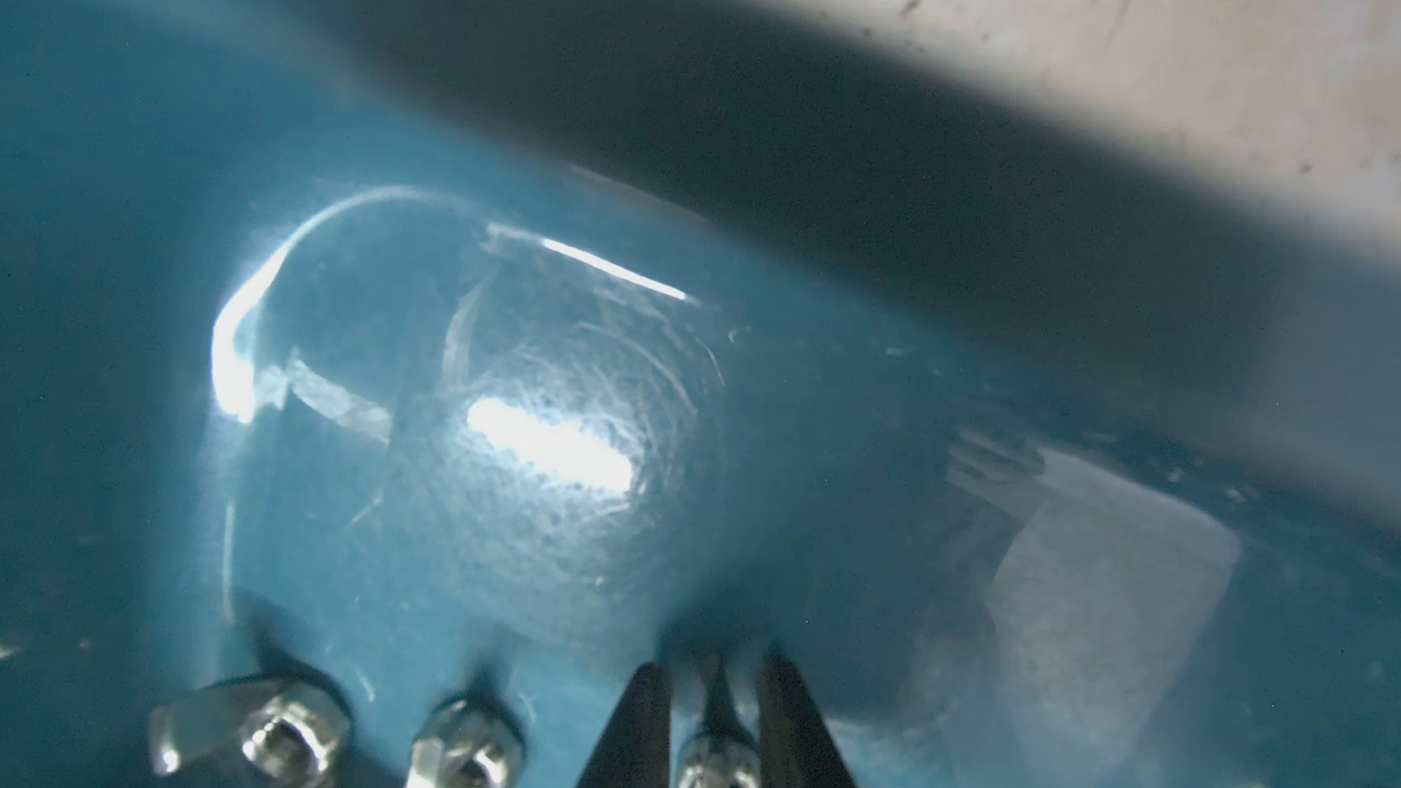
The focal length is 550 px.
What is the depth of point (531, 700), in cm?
9.9
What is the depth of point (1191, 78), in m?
0.067
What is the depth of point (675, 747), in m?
0.097
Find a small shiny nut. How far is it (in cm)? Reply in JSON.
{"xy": [464, 762], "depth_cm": 9.4}
